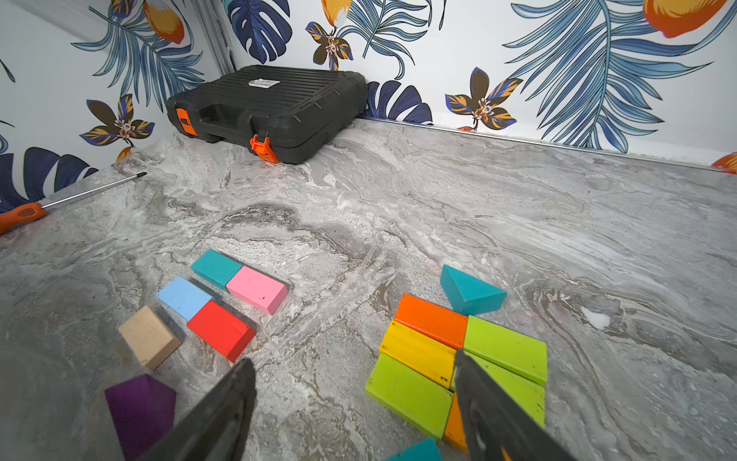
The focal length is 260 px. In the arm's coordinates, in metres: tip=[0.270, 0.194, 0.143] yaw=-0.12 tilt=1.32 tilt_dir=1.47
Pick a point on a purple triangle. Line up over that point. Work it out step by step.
Purple triangle: at (139, 411)
Spot straight below the gripper: (372, 454)
Gap right in the image: about -0.174 m
Gap up in the image: about 0.019 m
Image right, in the arm's axes = (cos(yaw), sin(yaw)) = (cos(-0.12), sin(-0.12)) = (0.993, -0.120)
Image up, in the arm's axes = (-sin(yaw), cos(yaw)) = (0.120, 0.993)
Move = gap right * image right + gap up * image up = -0.174 * (0.993, -0.120) + 0.019 * (0.120, 0.993) = (-0.171, 0.040) m
New position = tip + move = (0.270, 0.194) + (-0.171, 0.040) = (0.099, 0.234) m
Length of the move = sqrt((-0.171)^2 + 0.040^2) = 0.176 m
Already lined up (within 0.02 m)? 0.176 >= 0.02, so no
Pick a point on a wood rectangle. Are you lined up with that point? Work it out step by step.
Wood rectangle: at (148, 337)
Spot straight below the gripper: (372, 454)
Gap right in the image: about -0.212 m
Gap up in the image: about 0.079 m
Image right, in the arm's axes = (cos(yaw), sin(yaw)) = (cos(-0.12), sin(-0.12)) = (0.993, -0.120)
Image up, in the arm's axes = (-sin(yaw), cos(yaw)) = (0.120, 0.993)
Move = gap right * image right + gap up * image up = -0.212 * (0.993, -0.120) + 0.079 * (0.120, 0.993) = (-0.201, 0.104) m
New position = tip + move = (0.270, 0.194) + (-0.201, 0.104) = (0.069, 0.298) m
Length of the move = sqrt((-0.201)^2 + 0.104^2) = 0.226 m
Lined up (within 0.02 m)? 0.226 >= 0.02, so no
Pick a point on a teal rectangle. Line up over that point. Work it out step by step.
Teal rectangle: at (215, 267)
Spot straight below the gripper: (372, 454)
Gap right in the image: about -0.175 m
Gap up in the image: about 0.154 m
Image right, in the arm's axes = (cos(yaw), sin(yaw)) = (cos(-0.12), sin(-0.12)) = (0.993, -0.120)
Image up, in the arm's axes = (-sin(yaw), cos(yaw)) = (0.120, 0.993)
Move = gap right * image right + gap up * image up = -0.175 * (0.993, -0.120) + 0.154 * (0.120, 0.993) = (-0.155, 0.174) m
New position = tip + move = (0.270, 0.194) + (-0.155, 0.174) = (0.115, 0.368) m
Length of the move = sqrt((-0.155)^2 + 0.174^2) = 0.233 m
Already lined up (within 0.02 m)? 0.233 >= 0.02, so no
